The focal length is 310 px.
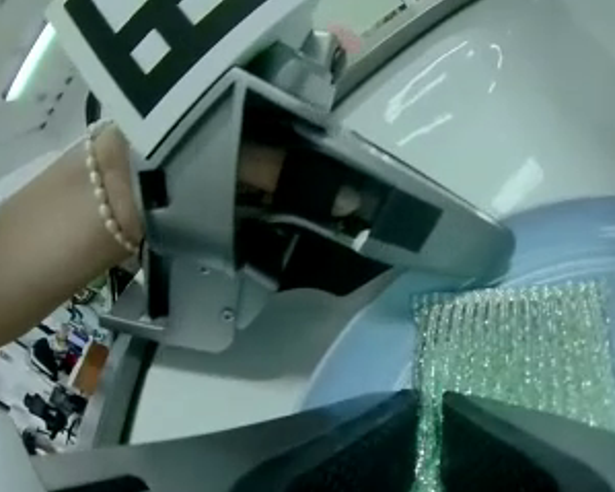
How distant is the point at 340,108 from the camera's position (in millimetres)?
201

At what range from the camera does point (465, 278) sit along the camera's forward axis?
0.121 metres

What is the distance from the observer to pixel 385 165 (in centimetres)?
9.9

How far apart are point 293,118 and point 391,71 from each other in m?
0.133

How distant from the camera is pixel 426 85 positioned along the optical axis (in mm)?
175

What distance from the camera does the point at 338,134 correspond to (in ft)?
0.320

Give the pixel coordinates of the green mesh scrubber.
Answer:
(521, 353)

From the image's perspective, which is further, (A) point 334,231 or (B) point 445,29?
(B) point 445,29

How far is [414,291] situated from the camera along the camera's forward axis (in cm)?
13.3

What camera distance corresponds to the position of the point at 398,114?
18.2 cm

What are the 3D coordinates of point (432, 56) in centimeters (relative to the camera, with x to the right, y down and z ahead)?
(7.4, -12.7, 17.3)

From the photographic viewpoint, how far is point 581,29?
10.3cm

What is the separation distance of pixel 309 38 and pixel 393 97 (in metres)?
0.084

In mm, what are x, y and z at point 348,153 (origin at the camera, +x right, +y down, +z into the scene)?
(12, -29, 97)

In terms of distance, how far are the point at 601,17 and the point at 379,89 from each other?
0.141 meters

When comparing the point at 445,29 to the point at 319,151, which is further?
the point at 445,29

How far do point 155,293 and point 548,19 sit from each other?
0.815 feet
